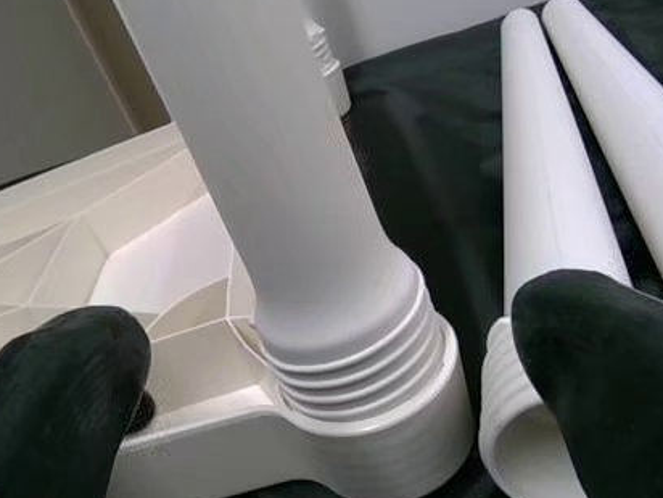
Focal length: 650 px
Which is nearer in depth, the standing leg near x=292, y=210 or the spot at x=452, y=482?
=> the standing leg near x=292, y=210
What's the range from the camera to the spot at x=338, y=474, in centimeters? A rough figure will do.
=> 20 centimeters
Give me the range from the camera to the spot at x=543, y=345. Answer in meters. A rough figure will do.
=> 0.10 meters
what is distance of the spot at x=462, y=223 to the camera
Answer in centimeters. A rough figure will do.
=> 34 centimeters
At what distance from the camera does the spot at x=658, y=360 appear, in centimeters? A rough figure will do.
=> 7 centimeters
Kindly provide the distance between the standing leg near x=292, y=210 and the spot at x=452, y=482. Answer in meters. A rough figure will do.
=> 0.11 meters
